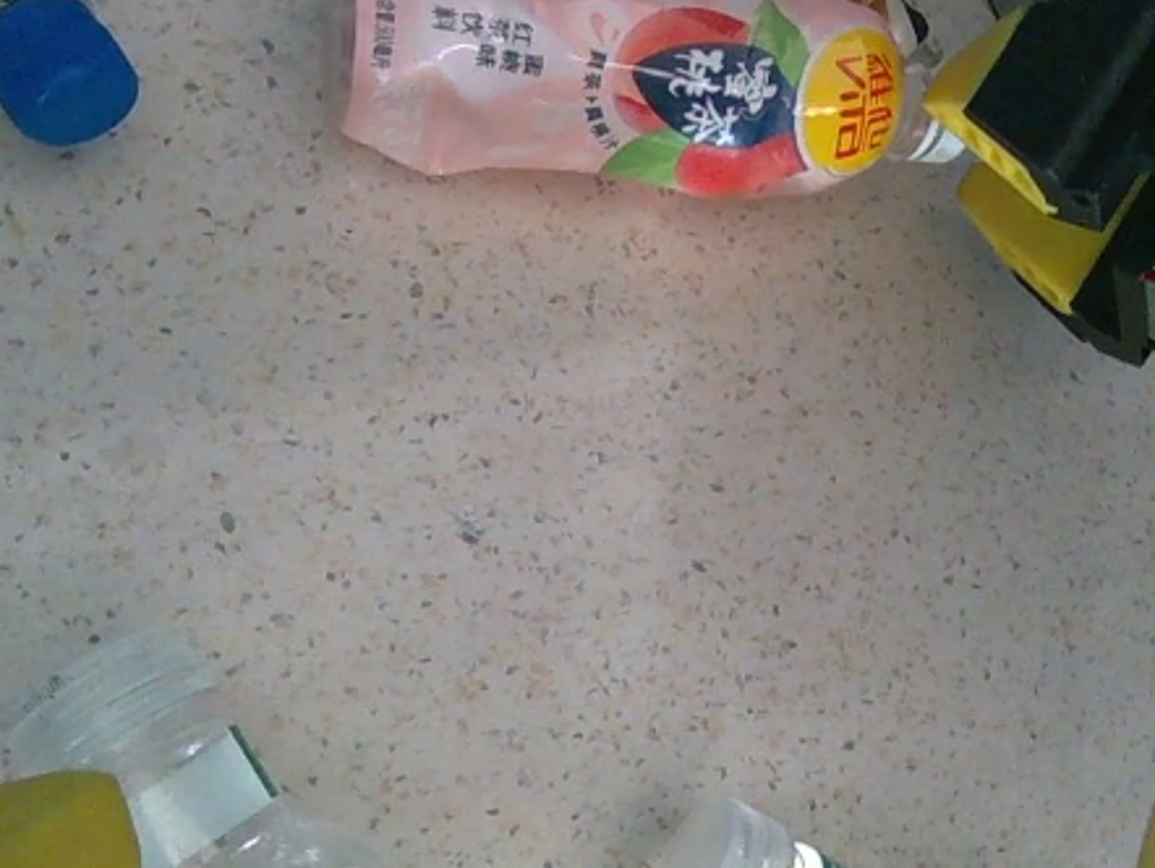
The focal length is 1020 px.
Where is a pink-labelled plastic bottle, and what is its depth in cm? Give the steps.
Location: (570, 77)
Endpoints: (354, 33), (903, 79)
Apparent size = sqrt((903 - 354)^2 + (79 - 33)^2) = 551 px
Actual size: about 16.3 cm
Distance = focal length * actual size / apparent size = 1020 * 16.3 / 551 = 30.2 cm
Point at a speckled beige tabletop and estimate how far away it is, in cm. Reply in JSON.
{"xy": [570, 516], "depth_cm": 30.0}
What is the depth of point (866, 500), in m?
0.34
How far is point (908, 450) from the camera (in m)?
0.36
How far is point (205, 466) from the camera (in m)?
0.26
